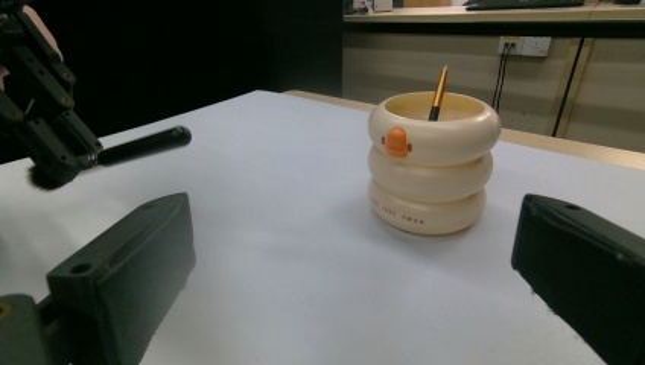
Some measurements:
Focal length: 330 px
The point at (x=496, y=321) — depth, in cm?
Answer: It's roughly 20.3 centimetres from the lens.
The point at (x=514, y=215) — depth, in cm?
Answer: It's roughly 29.4 centimetres from the lens.
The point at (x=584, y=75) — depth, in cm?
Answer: It's roughly 120.9 centimetres from the lens.
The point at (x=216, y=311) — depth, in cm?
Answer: It's roughly 22.5 centimetres from the lens.
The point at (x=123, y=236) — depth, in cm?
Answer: It's roughly 6.6 centimetres from the lens.
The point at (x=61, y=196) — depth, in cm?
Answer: It's roughly 37.9 centimetres from the lens.
